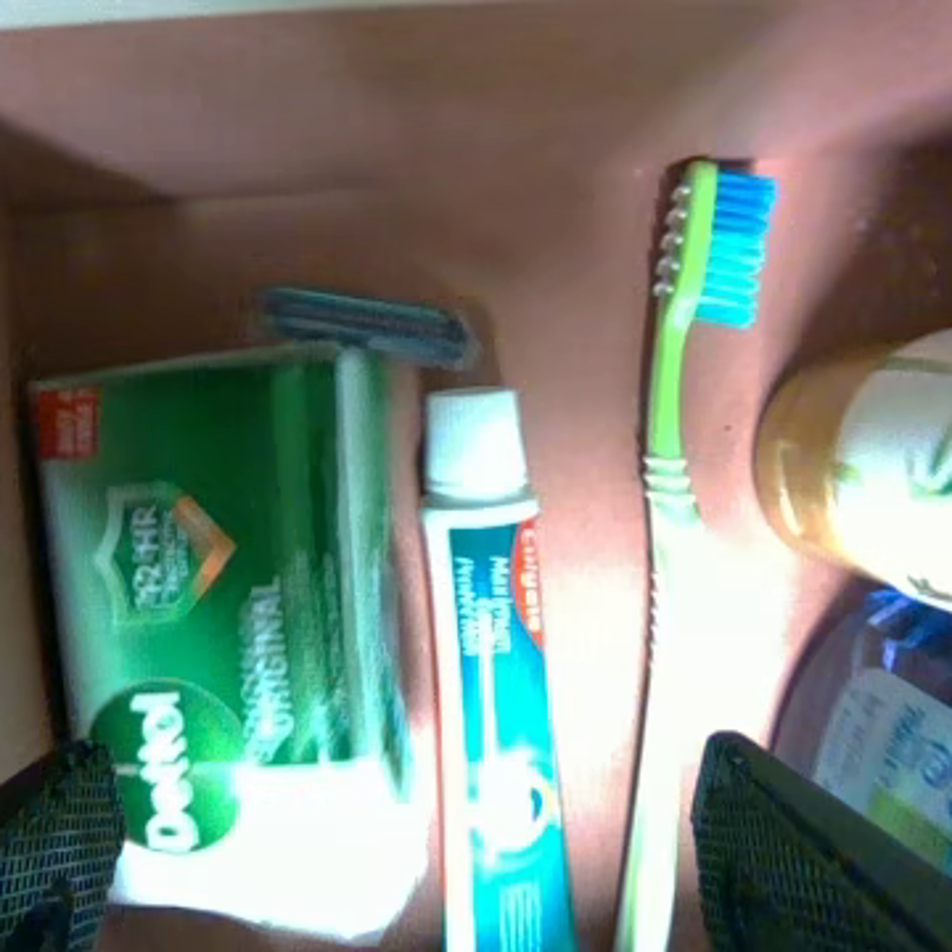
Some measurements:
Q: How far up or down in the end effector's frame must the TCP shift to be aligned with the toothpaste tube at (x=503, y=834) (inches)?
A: 2.7 inches down
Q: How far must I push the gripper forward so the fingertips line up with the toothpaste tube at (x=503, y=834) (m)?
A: Roughly 0.053 metres
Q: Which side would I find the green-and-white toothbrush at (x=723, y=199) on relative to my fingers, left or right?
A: Right
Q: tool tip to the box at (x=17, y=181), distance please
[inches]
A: Roughly 4.0 inches
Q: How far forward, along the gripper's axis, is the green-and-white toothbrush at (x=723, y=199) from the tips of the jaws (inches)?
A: Roughly 4.2 inches
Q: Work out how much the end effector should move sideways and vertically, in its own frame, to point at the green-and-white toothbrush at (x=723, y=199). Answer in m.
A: 0.068 metres right, 0.047 metres up
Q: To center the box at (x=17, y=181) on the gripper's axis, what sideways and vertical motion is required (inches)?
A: 2.1 inches left, 2.2 inches up
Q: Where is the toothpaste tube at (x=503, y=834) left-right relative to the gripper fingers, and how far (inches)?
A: 1.0 inches right
